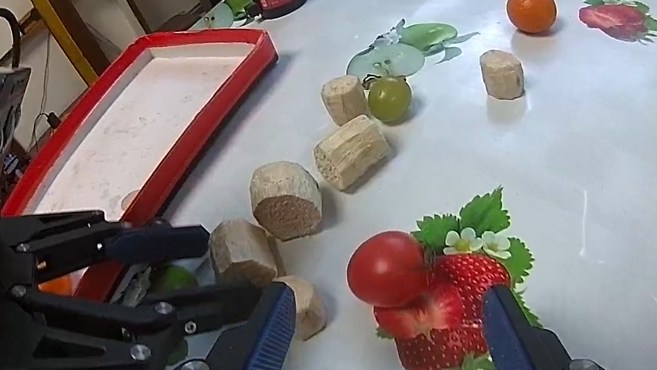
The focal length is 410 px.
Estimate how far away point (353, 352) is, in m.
0.163
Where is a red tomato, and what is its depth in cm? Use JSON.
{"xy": [388, 269], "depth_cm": 15.7}
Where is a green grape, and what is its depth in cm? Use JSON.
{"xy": [388, 92], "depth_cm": 23.6}
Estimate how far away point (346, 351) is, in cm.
16.4
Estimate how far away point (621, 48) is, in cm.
24.1
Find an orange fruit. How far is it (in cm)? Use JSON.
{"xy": [532, 8], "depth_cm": 25.4}
